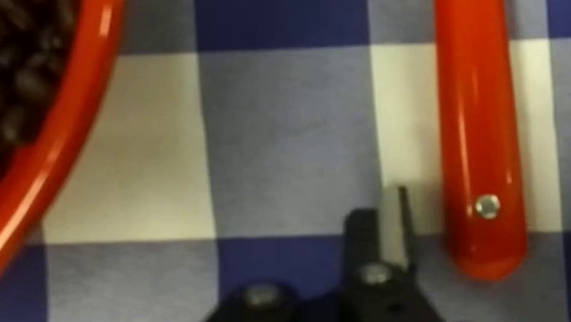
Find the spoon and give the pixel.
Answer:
(474, 63)

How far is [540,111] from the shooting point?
0.161 metres

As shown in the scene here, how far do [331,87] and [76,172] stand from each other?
0.063 m

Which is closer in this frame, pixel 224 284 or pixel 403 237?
pixel 403 237

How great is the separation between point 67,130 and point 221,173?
0.056 m

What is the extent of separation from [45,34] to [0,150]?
0.027 m

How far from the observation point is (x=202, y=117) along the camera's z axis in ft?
0.569

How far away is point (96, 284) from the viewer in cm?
17.9

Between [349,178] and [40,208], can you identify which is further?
[349,178]

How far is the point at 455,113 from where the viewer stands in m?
0.155

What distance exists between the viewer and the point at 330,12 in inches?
6.60

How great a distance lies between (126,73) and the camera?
0.176 meters

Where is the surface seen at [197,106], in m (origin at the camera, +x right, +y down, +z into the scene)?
(-0.020, -0.013, 0.173)

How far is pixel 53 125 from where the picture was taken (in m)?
0.121

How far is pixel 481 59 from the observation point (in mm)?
152

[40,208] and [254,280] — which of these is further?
[254,280]

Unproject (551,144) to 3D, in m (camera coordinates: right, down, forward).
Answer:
(0.060, -0.004, 0.161)

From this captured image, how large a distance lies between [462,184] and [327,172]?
0.032 meters
